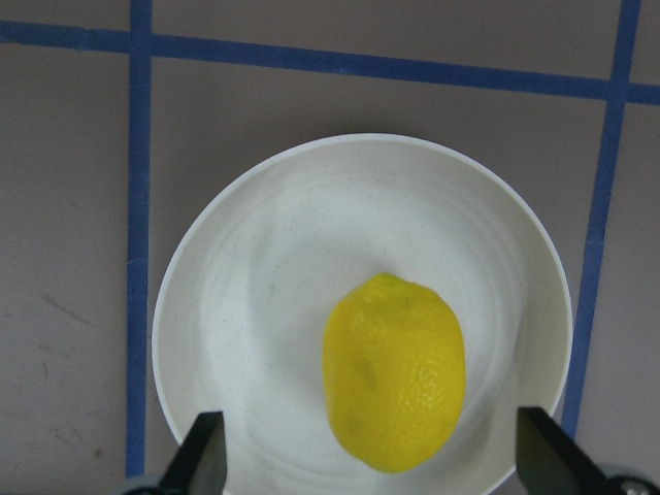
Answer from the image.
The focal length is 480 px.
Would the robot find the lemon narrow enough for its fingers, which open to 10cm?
Yes

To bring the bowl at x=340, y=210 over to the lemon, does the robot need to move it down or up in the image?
Down

